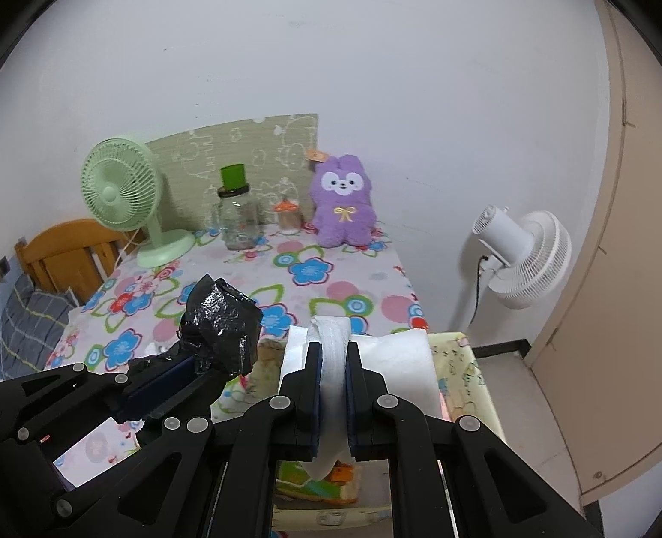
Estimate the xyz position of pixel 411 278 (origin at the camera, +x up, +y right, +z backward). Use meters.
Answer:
(-0.028, 0.256, -0.808)

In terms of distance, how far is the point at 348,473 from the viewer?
0.175 meters

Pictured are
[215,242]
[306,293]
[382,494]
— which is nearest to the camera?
[382,494]

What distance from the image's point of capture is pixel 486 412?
0.156 meters

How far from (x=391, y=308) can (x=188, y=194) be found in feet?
1.951

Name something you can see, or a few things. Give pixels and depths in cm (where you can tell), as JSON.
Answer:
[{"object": "patterned board", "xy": [247, 157]}, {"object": "pale yellow fabric bin", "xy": [462, 371], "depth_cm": 20.3}, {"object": "green desk fan", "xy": [119, 196], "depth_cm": 38.4}, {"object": "purple plush bunny", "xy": [342, 204], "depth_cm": 54.1}, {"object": "white floor fan", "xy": [522, 256], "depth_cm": 53.4}, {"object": "green lid", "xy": [234, 177], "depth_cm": 49.0}]

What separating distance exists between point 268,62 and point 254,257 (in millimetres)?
464

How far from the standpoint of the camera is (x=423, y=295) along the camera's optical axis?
0.849m

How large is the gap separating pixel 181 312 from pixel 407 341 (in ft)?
1.304

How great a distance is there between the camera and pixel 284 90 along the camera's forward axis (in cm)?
50.6

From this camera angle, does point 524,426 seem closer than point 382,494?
No

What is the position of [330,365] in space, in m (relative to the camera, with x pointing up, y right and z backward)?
(-0.041, 0.000, -0.107)

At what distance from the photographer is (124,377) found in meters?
0.086

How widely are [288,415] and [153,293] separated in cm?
50.7

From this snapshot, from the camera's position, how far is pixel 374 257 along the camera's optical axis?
527 millimetres

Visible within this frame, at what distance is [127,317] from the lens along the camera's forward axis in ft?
1.251

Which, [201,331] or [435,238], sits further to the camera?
[435,238]

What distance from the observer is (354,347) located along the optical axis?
0.111 metres
